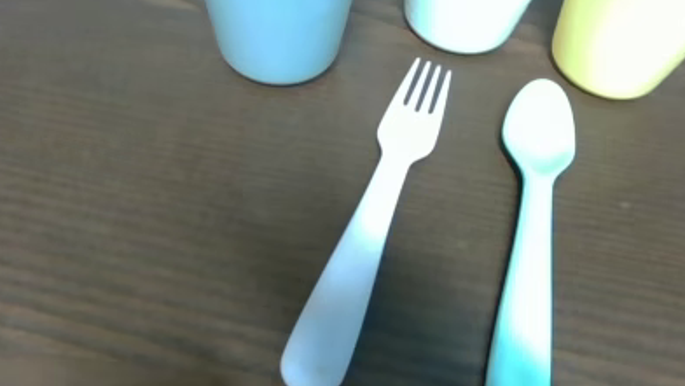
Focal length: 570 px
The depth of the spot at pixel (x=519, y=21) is 31.1 centimetres.
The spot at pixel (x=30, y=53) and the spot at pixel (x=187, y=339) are 16.2 centimetres apart.
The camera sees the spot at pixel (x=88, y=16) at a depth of 28.3 centimetres.
